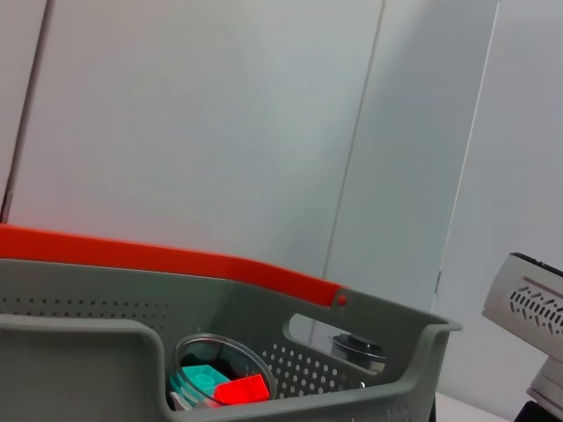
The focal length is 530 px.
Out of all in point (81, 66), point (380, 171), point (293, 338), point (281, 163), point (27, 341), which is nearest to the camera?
point (27, 341)

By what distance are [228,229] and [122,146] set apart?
152 millimetres

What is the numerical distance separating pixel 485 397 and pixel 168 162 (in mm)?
724

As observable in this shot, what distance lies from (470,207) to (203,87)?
2.109ft

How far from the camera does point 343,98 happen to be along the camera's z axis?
0.679 meters

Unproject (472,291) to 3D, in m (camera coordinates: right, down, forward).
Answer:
(0.351, 0.138, 0.963)

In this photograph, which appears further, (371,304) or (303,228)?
(303,228)

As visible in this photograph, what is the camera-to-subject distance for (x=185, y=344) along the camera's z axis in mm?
372

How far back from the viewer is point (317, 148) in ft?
2.151

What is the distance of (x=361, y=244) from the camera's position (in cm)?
76.5

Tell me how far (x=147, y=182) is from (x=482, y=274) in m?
0.686

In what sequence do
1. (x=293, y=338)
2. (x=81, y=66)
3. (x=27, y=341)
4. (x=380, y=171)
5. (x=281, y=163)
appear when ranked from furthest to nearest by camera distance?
(x=380, y=171)
(x=281, y=163)
(x=293, y=338)
(x=81, y=66)
(x=27, y=341)

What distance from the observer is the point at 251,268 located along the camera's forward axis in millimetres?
544

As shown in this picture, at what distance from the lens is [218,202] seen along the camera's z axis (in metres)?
0.552

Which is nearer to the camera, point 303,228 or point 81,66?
point 81,66

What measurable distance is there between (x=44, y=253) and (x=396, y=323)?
28.2 cm

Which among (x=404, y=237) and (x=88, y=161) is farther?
(x=404, y=237)

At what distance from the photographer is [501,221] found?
946 mm

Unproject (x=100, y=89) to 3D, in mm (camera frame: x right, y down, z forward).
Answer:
(-143, -102, 440)

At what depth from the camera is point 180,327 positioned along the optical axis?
51.0 cm

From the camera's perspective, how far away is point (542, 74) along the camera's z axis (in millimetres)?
935

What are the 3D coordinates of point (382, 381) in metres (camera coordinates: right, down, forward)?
(0.086, 0.137, 0.438)

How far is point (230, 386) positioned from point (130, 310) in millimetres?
167
